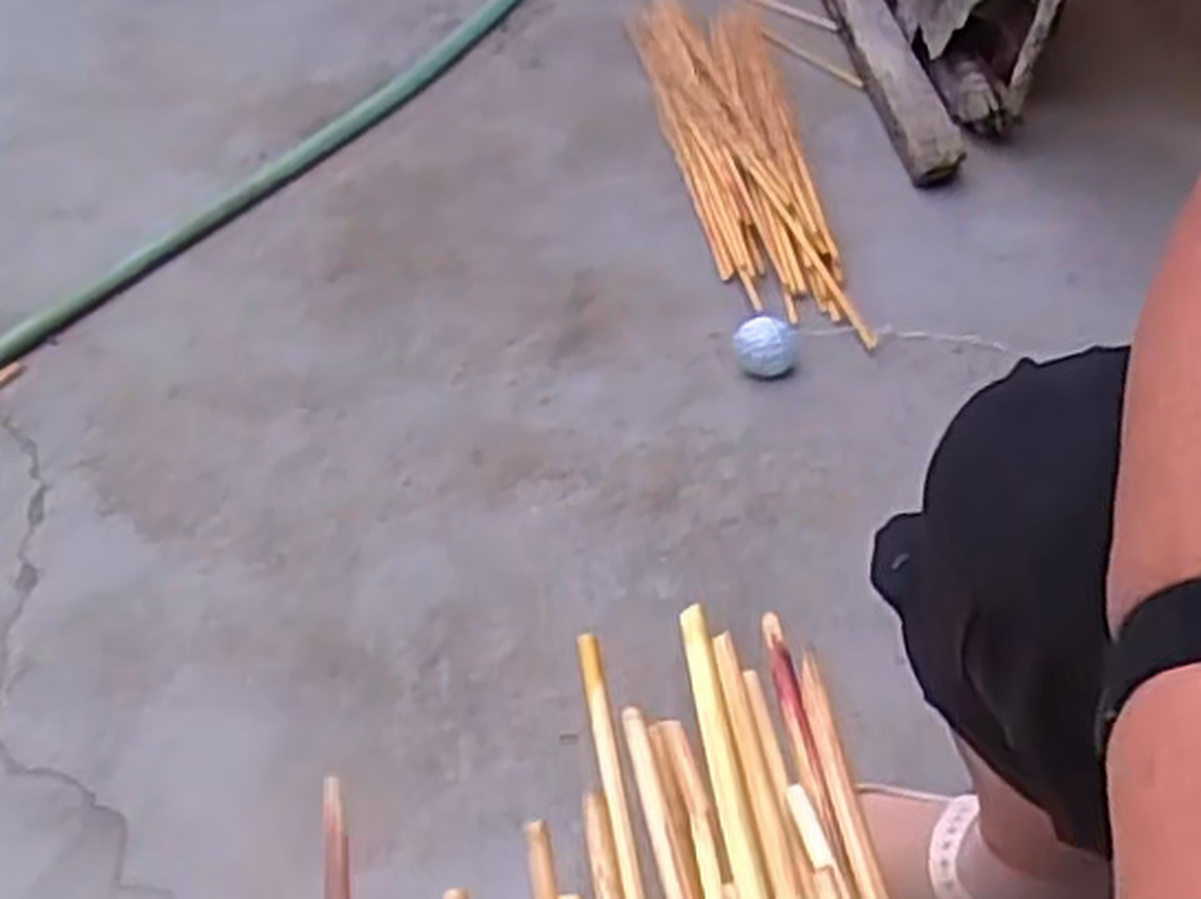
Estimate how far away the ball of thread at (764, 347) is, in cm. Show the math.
Opposite edges: (764, 313), (764, 381)
True size ≈ 5.6 cm
Size in the image = 381 - 313 = 68 px
Focal length ≈ 1240 px
Distance = focal length * true size / size in the image = 1240 * 5.6 / 68 = 102.1 cm
